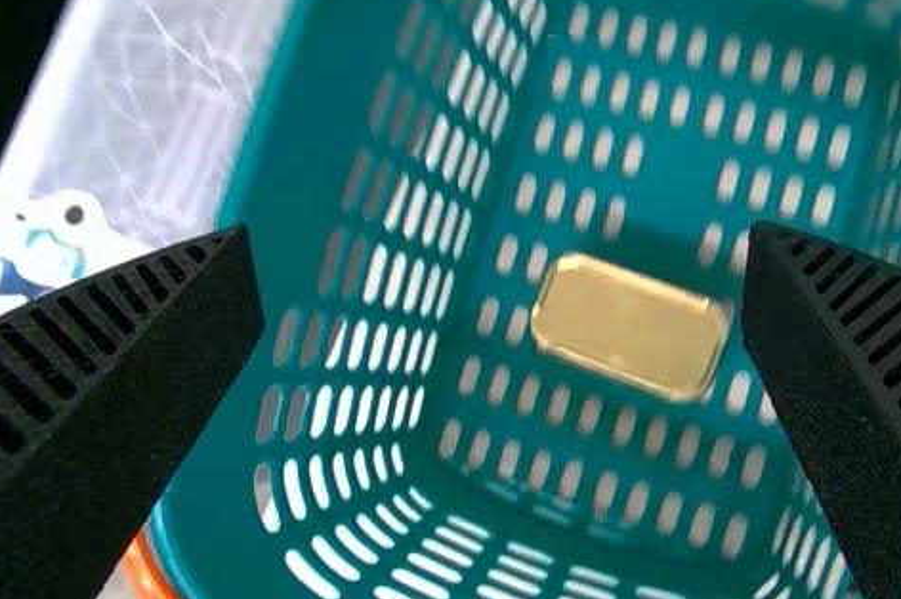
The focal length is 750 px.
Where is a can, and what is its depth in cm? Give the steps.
Location: (628, 330)
Opposite edges: (539, 296), (718, 358)
Apparent size = √((718 - 539)² + (358 - 296)²) = 189 px
Actual size ≈ 9.1 cm
Depth = focal length × actual size / apparent size = 750 × 9.1 / 189 = 36.1 cm
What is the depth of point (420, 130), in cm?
33.8
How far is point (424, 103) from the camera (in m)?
0.335
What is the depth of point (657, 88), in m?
0.430
